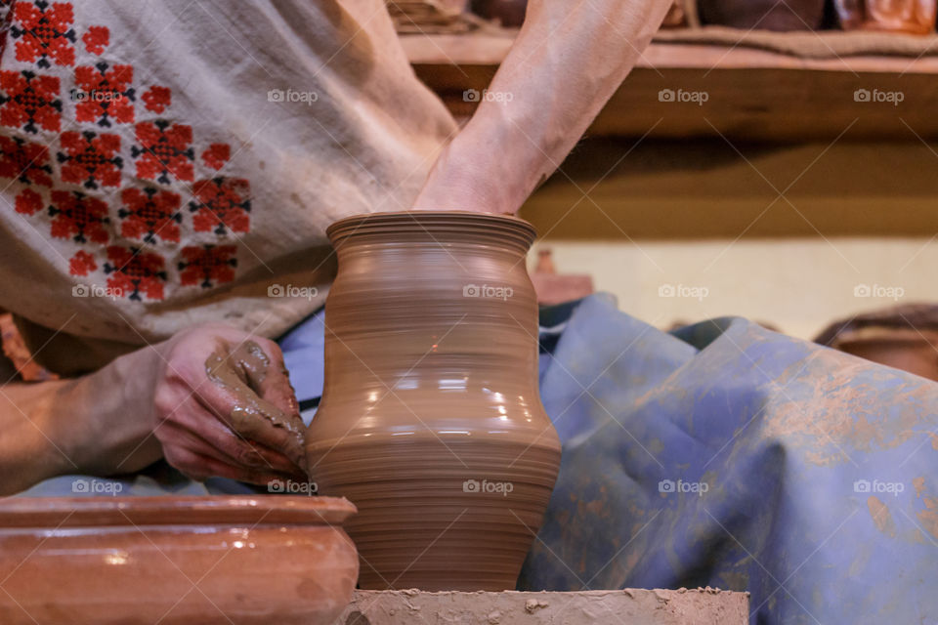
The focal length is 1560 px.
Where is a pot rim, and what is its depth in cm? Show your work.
Pixel: (431, 224)
Opposite edges: (329, 226), (532, 226)
Size in the image = 532 − 329 = 203 px
Physical size ≈ 14.6 cm
Distance = focal length × physical size ÷ size in the image = 1560 × 14.6 ÷ 203 = 112.2 cm
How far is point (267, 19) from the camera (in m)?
1.361
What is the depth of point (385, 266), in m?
1.118
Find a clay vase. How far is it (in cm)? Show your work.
Pixel: (436, 398)
Opposite edges: (424, 211), (445, 589)
Size in the image = √((445 − 424)² + (589 − 211)²) = 379 px
Physical size ≈ 26.7 cm
Distance = focal length × physical size ÷ size in the image = 1560 × 26.7 ÷ 379 = 109.9 cm
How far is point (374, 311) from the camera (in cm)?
111.4
